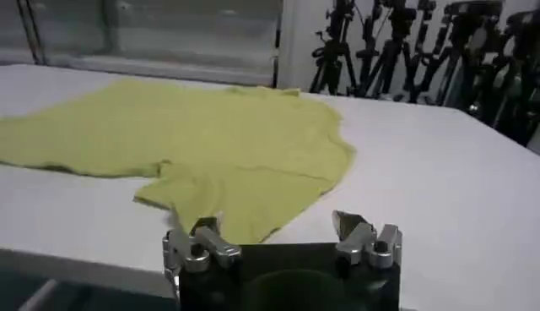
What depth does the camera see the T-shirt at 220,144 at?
412 mm
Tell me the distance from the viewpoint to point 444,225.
282 mm
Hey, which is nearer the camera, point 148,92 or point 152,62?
point 148,92
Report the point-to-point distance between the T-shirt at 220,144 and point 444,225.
297 mm
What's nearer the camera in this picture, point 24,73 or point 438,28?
point 24,73
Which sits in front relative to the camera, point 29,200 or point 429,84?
point 29,200
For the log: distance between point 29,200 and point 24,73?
622 mm
